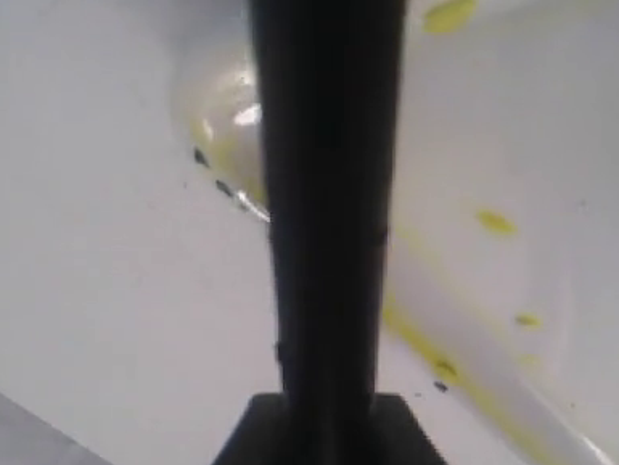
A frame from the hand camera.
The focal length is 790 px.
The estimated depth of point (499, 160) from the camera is 5.1 inches.
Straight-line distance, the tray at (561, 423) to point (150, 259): 4.7 inches.
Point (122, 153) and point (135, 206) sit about 0.9 inches from each other.
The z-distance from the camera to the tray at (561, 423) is 7.8 inches.
